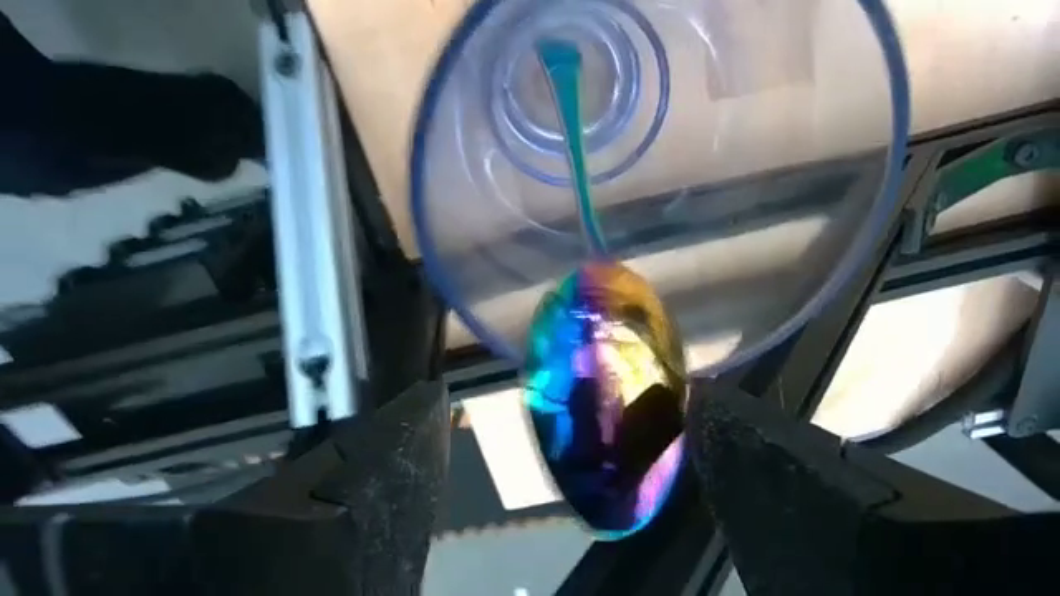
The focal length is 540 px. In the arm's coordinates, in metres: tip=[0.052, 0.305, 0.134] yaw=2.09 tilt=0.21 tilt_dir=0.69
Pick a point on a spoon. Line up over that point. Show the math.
Spoon: pixel (605, 398)
Spot straight below the gripper: (578, 393)
Offset right in the picture ≈ 0.004 m
Offset up in the picture ≈ 0.005 m
Picture right, in the arm's axes = (cos(yaw), sin(yaw)) = (cos(2.09), sin(2.09)) = (-0.496, 0.868)
Picture up, in the arm's axes = (-sin(yaw), cos(yaw)) = (-0.868, -0.496)
Move = offset right * picture right + offset up * picture up = 0.004 * (-0.496, 0.868) + 0.005 * (-0.868, -0.496) = (-0.006, 0.001) m
Goal = tip + move = (0.052, 0.305) + (-0.006, 0.001) = (0.046, 0.306) m
Distance to move = sqrt((-0.006)^2 + 0.001^2) = 0.006 m
Lined up before the move (within 0.02 m)? 0.006 < 0.02, so yes
